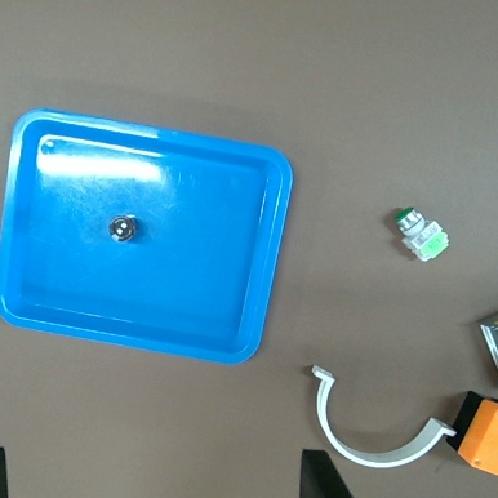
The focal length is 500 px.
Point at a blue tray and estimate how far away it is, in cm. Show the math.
Pixel: (182, 289)
Edge pixels: (4, 213), (276, 260)
Span in pixels = sqrt((276 - 4)^2 + (260 - 213)^2) = 276 px
Physical span ≈ 33.2 cm
Depth = focal length * physical span / span in pixels = 500 * 33.2 / 276 = 60.1 cm
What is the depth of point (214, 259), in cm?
62.9
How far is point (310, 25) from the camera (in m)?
0.58
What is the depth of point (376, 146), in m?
0.60
